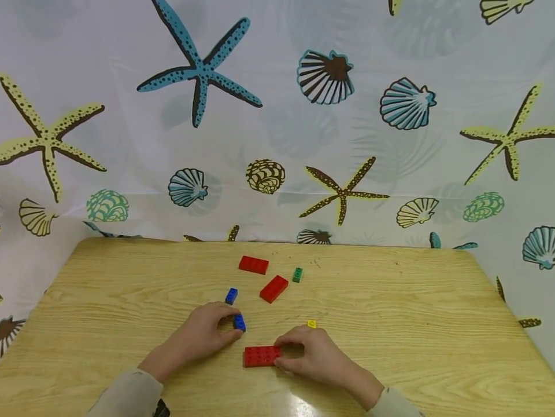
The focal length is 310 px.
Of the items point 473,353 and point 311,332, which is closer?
point 311,332

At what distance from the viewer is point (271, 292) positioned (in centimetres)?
65.2

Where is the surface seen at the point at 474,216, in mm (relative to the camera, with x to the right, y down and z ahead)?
(471, 22, 734)

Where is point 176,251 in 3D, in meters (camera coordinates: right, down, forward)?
(-0.247, 0.115, 0.751)

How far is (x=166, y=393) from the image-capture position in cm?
50.5

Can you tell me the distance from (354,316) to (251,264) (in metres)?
0.25

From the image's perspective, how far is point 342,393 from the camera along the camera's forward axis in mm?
527

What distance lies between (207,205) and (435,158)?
1.639 feet

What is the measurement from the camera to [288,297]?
662 millimetres

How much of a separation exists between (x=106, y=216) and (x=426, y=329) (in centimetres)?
70.6

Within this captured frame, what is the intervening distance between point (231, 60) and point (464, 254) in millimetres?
756

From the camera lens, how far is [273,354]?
0.55 m

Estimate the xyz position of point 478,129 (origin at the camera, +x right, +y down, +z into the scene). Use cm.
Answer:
(37.3, -16.1, 56.7)

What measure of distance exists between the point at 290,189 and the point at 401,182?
23.8 centimetres

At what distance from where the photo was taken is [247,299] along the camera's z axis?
64.8 centimetres

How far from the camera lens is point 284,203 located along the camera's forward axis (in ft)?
2.30

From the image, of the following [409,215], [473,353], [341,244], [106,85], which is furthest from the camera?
[341,244]

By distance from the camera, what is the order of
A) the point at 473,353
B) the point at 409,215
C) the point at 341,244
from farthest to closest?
the point at 341,244 → the point at 409,215 → the point at 473,353

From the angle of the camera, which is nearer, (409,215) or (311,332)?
(311,332)

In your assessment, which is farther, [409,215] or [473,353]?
[409,215]

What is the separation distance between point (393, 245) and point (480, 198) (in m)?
0.24

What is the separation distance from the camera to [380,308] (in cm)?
66.0

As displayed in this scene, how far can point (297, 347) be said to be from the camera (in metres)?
0.56
